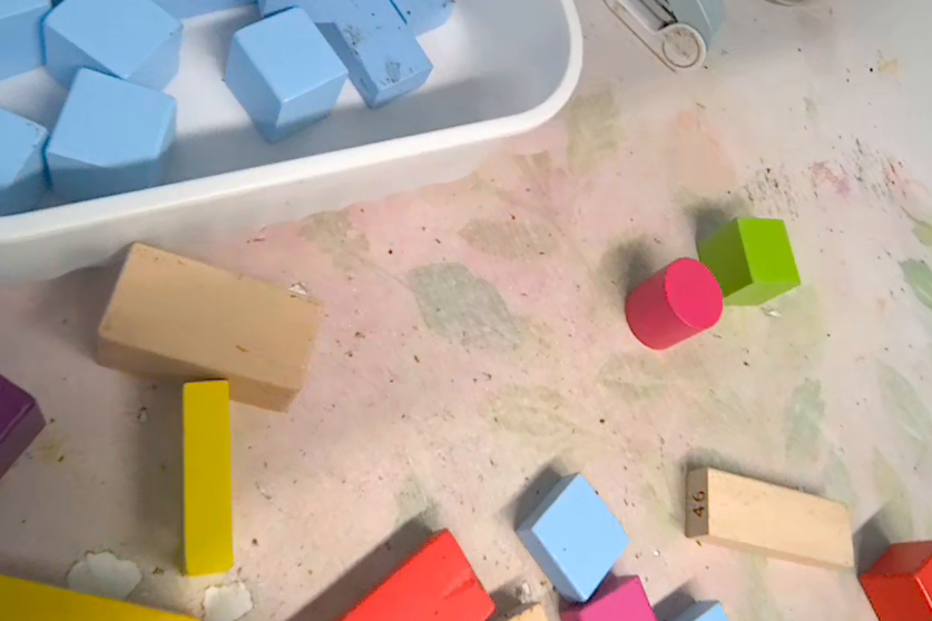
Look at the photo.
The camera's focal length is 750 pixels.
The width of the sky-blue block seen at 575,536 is 3 centimeters.
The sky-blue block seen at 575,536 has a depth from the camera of 27 centimeters.
